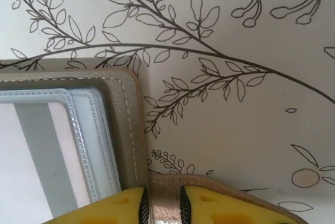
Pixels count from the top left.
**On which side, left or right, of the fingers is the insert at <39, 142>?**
left

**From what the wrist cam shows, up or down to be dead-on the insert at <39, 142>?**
up

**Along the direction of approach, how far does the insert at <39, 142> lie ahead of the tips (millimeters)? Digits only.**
6

